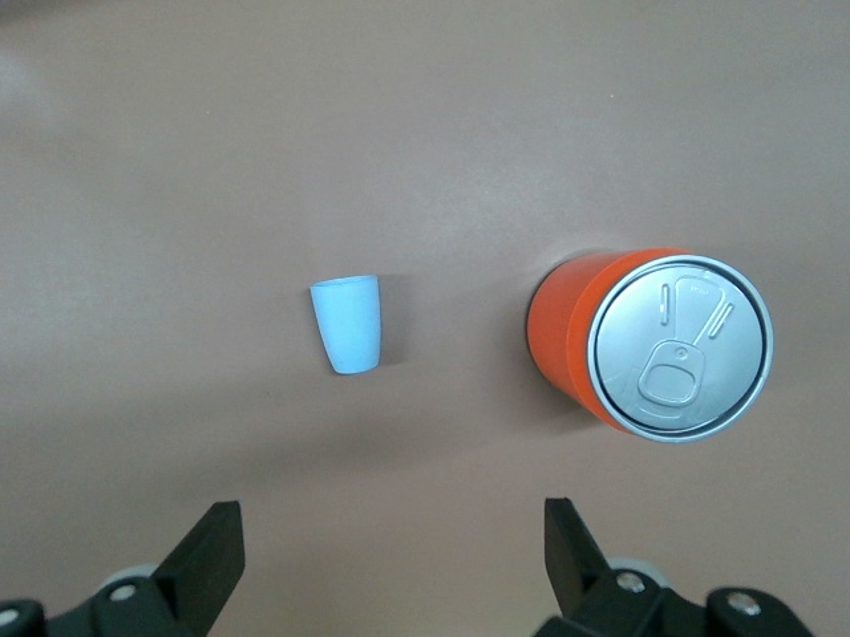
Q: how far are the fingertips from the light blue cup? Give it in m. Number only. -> 0.424
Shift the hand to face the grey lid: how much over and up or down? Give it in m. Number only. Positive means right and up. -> 0.231, 0.003
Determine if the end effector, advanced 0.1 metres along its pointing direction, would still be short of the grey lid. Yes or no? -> Yes.
